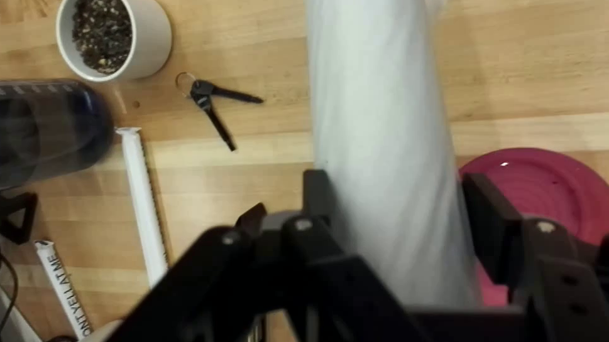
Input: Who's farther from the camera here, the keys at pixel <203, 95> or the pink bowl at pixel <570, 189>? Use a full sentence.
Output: Between the keys at pixel <203, 95> and the pink bowl at pixel <570, 189>, the object deeper in the scene is the keys.
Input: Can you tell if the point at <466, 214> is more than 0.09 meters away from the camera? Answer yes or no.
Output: Yes.
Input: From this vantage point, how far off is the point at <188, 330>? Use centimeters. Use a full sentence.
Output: The point at <188, 330> appears at a camera distance of 8.8 centimeters.
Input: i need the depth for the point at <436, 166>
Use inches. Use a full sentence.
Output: The distance between the lens and the point at <436, 166> is 5.9 inches.
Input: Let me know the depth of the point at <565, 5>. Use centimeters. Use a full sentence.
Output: The range from the camera to the point at <565, 5> is 31.2 centimeters.
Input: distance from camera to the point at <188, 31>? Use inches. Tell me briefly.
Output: The depth of the point at <188, 31> is 16.0 inches.
